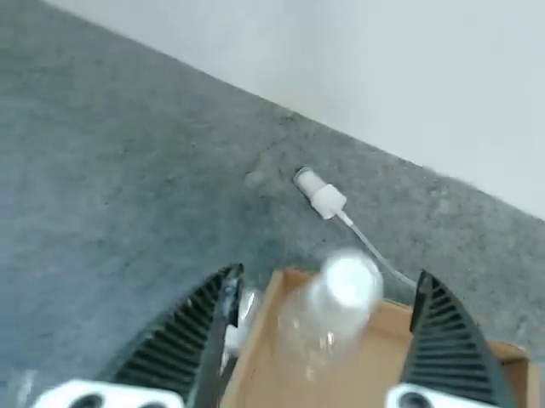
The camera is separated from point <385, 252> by 28.0 centimeters.
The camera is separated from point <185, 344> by 8.8 centimeters.
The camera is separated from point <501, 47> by 22.6 centimeters.
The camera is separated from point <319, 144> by 33.4 centimeters.
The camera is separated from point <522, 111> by 24.8 centimeters.
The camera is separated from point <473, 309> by 26.0 centimeters.
